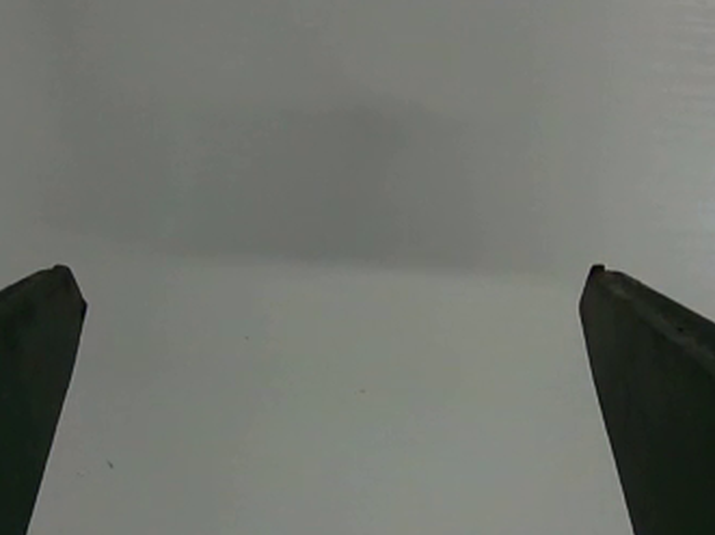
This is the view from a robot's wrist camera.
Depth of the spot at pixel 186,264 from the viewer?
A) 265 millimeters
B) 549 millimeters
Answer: A
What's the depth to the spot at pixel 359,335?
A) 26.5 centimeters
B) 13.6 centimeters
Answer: A
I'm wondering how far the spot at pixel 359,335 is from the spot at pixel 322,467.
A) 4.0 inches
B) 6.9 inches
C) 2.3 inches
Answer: C
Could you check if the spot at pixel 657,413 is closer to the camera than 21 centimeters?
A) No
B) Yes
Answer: B
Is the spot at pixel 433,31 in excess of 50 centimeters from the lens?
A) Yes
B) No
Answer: B
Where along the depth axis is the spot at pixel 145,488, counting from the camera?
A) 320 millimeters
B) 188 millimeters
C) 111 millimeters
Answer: A
